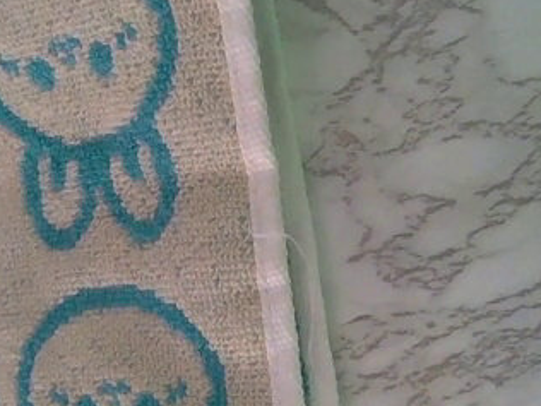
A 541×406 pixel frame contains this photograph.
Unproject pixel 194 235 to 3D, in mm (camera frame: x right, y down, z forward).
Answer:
(-16, 7, 143)

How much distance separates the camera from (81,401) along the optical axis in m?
0.149

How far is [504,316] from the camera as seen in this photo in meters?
0.134

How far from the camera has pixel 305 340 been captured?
0.463ft

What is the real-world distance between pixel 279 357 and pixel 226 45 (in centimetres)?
6.4

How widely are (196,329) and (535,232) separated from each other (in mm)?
71

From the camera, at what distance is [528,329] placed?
5.23 inches

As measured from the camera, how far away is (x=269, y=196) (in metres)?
0.140

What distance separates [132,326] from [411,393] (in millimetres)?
61

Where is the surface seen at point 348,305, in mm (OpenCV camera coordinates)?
(16, 21, 140)

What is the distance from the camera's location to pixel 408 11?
139 millimetres

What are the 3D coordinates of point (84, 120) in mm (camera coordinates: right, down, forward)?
(-41, -18, 147)

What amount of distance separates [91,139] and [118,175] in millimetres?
10

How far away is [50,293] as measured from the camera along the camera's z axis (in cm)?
15.2

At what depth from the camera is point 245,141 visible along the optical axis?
139 millimetres

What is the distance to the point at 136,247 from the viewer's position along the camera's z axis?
0.484 ft

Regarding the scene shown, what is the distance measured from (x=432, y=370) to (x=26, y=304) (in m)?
0.092

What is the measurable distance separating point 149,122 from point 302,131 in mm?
32
